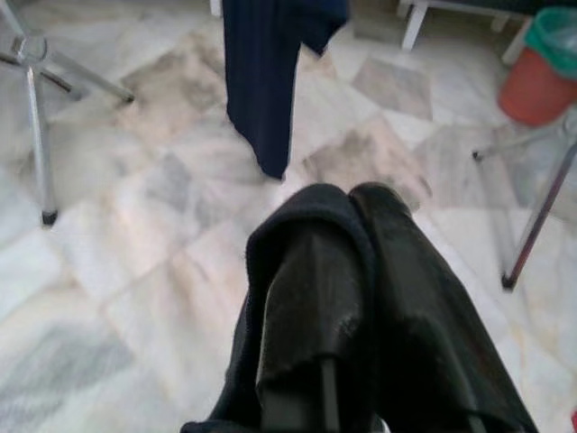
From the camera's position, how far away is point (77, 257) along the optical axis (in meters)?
0.803

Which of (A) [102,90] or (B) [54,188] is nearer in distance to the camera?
(B) [54,188]

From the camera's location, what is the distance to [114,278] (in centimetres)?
78.4

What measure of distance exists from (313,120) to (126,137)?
53.4cm

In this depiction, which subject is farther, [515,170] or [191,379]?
[515,170]

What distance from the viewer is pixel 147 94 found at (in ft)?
3.631

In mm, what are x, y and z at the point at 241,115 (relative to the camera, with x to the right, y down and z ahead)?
(-106, -212, 805)

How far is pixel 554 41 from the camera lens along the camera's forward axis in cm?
99.5

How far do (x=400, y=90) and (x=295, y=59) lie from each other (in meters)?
0.791

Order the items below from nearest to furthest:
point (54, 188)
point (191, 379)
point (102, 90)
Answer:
point (191, 379)
point (54, 188)
point (102, 90)

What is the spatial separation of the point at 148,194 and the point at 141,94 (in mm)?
384

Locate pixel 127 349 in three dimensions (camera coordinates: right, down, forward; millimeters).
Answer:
(-314, 266, 707)

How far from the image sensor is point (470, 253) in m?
0.894

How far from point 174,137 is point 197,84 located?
24.0 cm

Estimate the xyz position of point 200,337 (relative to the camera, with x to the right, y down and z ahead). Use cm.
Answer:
(-17.8, 25.1, 73.2)

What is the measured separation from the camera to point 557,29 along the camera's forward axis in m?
1.089

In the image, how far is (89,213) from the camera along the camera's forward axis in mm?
862

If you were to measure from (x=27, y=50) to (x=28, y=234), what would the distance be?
0.389 m

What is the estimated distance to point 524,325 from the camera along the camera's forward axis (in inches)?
31.99

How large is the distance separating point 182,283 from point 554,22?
127.0 centimetres

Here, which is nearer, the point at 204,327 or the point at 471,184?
the point at 204,327

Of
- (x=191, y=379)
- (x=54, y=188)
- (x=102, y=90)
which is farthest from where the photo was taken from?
(x=102, y=90)

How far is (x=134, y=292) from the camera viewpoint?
2.527ft
